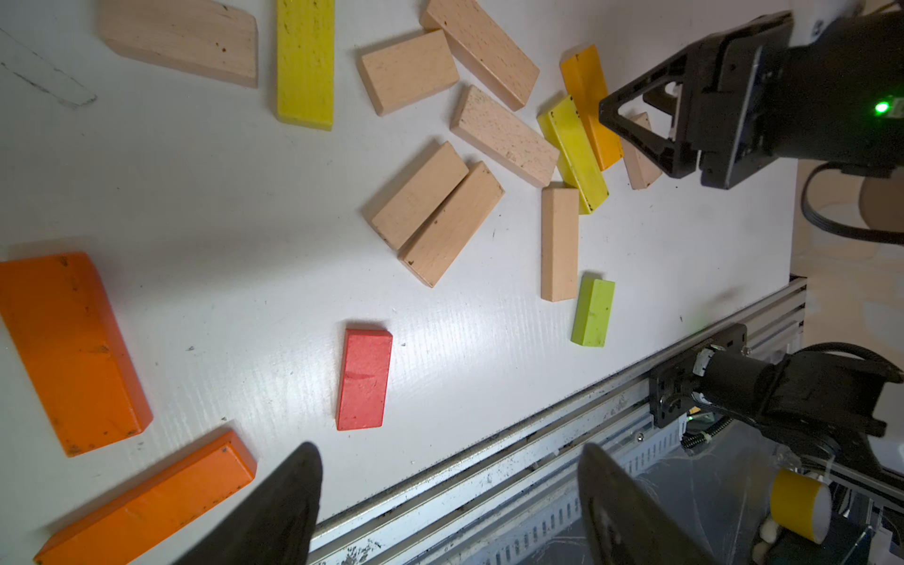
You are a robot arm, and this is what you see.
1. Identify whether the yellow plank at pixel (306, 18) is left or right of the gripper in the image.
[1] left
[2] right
[1]
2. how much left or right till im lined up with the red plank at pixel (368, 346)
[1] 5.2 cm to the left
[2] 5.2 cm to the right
[1]
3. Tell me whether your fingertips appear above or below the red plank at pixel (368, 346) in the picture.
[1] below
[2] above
[1]
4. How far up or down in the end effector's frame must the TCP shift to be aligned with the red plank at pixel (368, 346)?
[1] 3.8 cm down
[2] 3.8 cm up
[1]
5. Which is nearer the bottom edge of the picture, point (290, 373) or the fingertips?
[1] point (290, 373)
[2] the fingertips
[2]
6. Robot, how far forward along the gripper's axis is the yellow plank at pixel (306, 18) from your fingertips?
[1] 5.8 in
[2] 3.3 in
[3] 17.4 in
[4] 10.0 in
[1]
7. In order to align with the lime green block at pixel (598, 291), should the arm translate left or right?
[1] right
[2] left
[1]
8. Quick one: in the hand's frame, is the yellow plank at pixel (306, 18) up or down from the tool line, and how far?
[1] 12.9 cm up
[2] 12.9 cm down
[1]
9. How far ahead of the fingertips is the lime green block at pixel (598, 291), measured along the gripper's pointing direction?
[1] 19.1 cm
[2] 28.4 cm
[1]
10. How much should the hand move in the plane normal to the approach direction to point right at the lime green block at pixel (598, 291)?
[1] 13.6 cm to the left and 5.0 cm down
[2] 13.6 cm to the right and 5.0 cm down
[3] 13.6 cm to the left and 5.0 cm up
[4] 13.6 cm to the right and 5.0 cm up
[2]
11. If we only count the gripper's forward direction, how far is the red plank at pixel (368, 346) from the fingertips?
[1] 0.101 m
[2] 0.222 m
[1]
